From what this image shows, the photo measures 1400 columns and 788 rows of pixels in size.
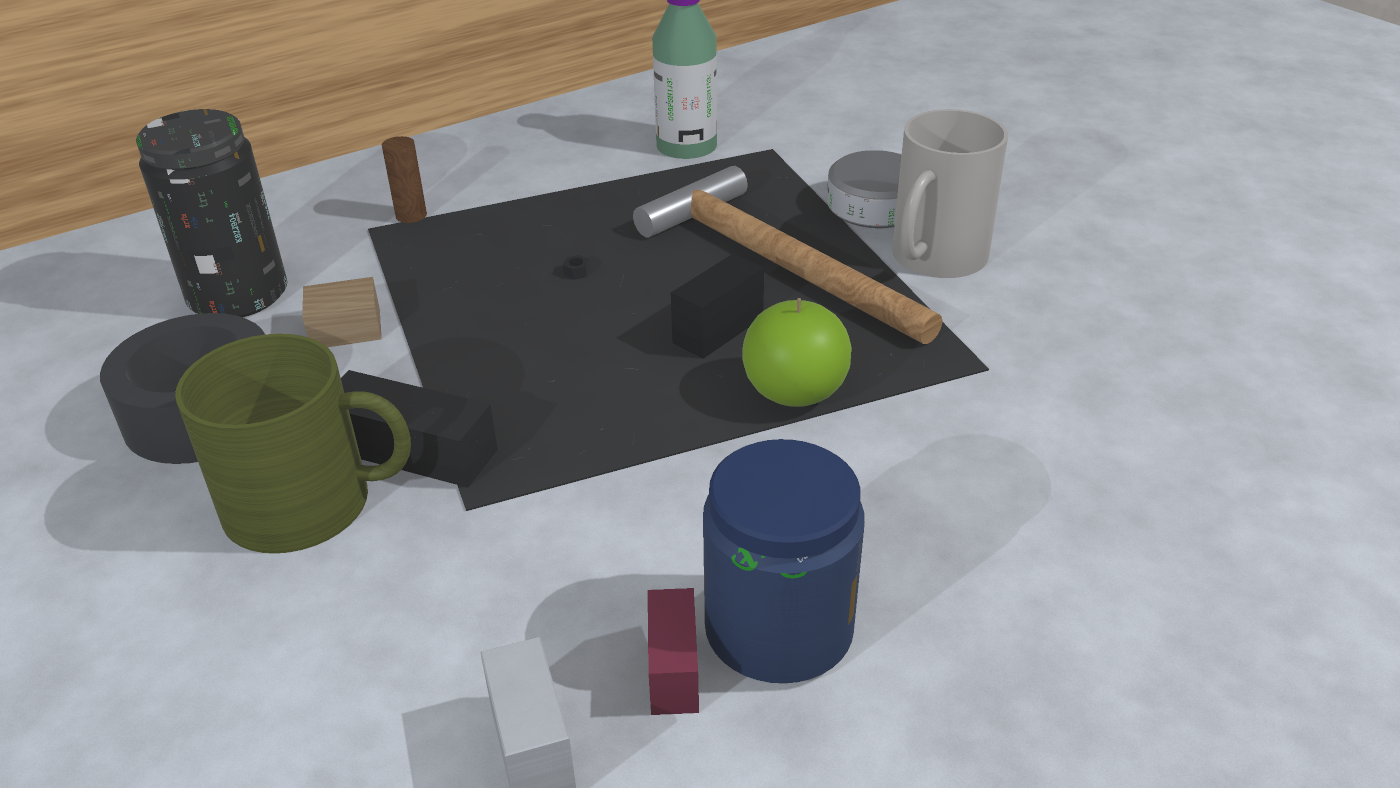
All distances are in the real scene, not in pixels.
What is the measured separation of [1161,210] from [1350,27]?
53.7 cm

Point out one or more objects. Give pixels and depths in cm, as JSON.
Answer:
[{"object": "block", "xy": [342, 312], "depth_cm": 88.5}]

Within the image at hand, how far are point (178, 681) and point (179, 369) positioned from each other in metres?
0.279

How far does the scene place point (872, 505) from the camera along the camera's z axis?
75.7 centimetres

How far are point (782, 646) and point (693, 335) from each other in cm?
31.0

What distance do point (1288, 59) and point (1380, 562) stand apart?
78.5 centimetres

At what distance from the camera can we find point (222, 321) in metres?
0.845

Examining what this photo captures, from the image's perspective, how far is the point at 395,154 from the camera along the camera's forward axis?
1002 mm

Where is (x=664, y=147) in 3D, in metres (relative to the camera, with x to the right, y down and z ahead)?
(-0.034, -0.235, 1.137)

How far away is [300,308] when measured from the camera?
37.11 inches

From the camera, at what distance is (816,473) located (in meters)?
0.615

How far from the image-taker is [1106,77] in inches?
49.93

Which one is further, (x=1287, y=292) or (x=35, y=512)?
(x=1287, y=292)

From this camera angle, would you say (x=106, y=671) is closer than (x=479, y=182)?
Yes

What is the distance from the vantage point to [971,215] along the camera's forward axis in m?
0.930

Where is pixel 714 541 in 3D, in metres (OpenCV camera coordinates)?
(0.007, 0.075, 0.605)

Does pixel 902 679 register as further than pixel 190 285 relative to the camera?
No

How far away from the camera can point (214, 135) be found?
86.0 centimetres
